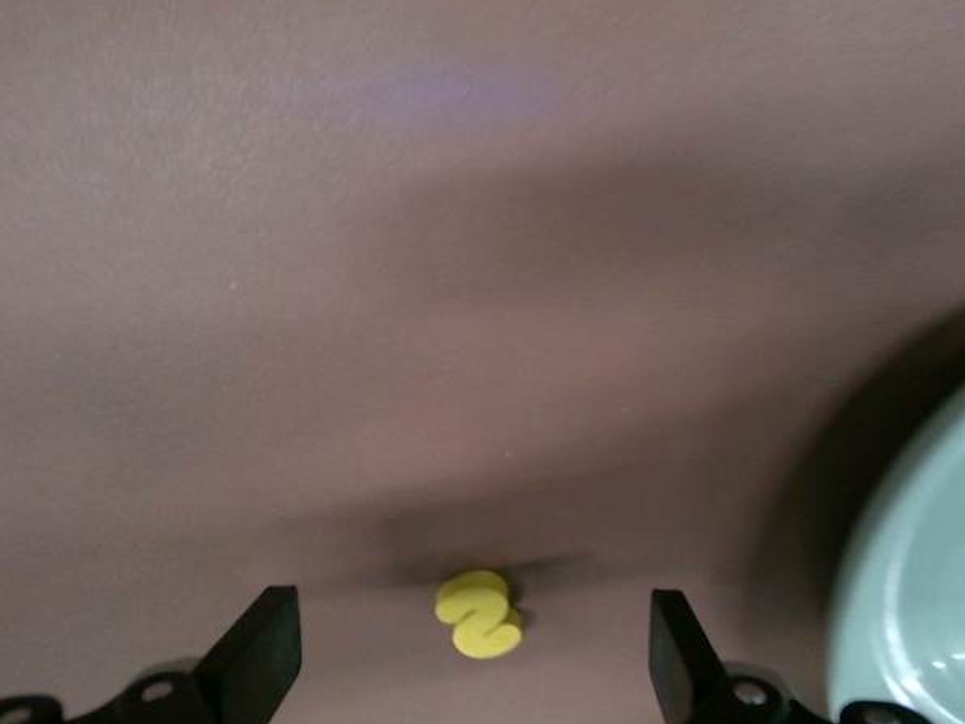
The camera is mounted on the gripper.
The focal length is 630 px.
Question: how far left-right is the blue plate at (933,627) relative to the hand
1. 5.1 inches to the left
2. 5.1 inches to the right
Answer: 2.

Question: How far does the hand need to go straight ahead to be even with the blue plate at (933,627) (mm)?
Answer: 11 millimetres.

